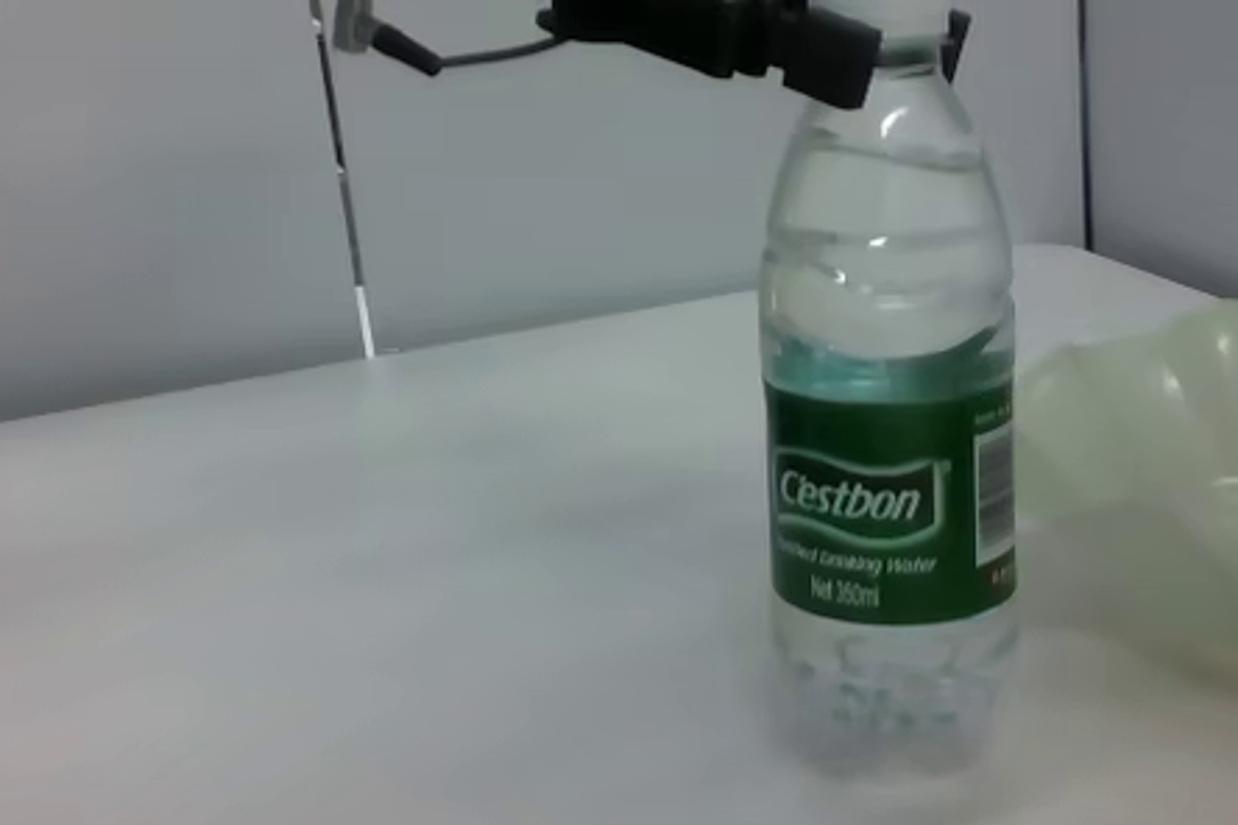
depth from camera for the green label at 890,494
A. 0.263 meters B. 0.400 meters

B

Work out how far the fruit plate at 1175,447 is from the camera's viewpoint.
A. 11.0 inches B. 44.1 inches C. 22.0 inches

C

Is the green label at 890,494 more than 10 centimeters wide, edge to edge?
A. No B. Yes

A

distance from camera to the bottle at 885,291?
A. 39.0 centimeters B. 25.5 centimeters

A

